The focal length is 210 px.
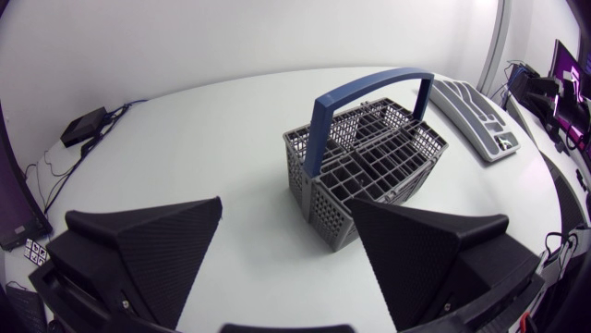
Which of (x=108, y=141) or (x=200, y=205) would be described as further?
(x=108, y=141)

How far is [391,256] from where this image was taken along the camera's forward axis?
0.066 m

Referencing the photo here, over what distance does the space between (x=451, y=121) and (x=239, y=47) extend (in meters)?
0.714

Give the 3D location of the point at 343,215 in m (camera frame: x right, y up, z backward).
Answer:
(0.057, -0.064, -0.195)

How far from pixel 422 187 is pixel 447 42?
891mm

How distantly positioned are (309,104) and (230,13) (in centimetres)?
38.4

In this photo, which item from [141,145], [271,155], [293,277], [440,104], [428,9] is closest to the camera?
[293,277]

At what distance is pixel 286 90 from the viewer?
612 mm

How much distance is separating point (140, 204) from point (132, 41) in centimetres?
54.4

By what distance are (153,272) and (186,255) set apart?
0.064 ft

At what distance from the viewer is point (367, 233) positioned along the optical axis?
89 mm

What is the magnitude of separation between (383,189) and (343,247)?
0.110 meters

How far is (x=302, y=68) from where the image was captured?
725 millimetres

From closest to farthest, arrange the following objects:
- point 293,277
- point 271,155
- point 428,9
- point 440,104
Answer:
1. point 293,277
2. point 271,155
3. point 440,104
4. point 428,9

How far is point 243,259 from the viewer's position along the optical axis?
0.273 metres

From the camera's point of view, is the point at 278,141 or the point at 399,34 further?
the point at 399,34

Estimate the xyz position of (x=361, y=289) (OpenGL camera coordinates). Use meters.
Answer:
(0.103, -0.192, -0.230)

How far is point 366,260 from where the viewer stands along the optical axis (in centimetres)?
26.1

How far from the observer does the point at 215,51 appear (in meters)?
0.611

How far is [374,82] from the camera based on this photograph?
0.182m

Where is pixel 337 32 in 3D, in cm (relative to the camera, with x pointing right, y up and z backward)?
(18.0, 41.9, -64.5)

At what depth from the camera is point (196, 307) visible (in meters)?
0.214

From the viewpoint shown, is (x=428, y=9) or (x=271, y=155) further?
(x=428, y=9)
